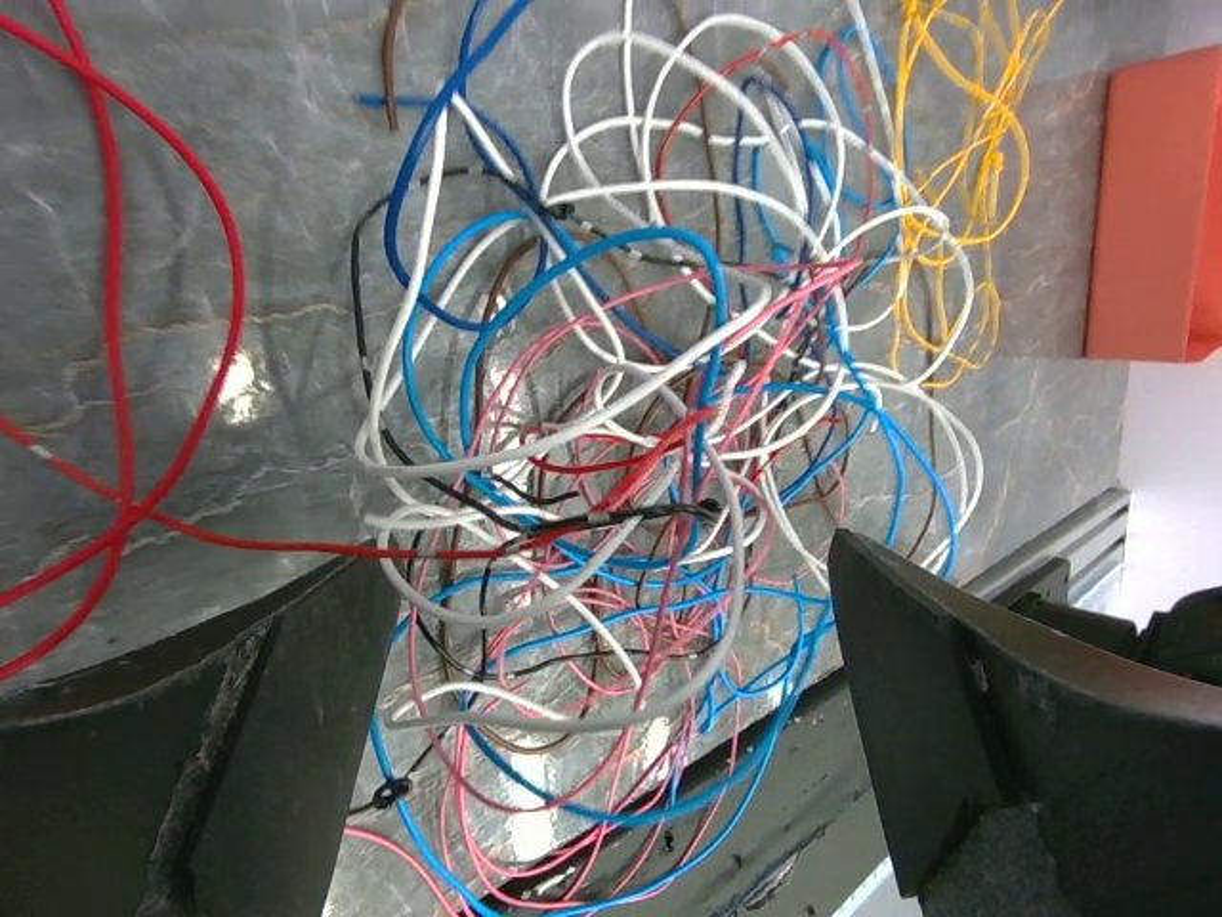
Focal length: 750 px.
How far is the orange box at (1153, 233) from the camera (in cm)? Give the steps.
True size ≈ 19.0 cm
Endpoints: (1153, 62), (1153, 360)
Apparent size = 360 - 62 = 298 px
Distance = focal length · true size / apparent size = 750 · 19.0 / 298 = 47.8 cm
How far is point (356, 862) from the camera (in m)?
0.176
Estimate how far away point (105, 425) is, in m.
0.130
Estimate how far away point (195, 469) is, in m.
0.141
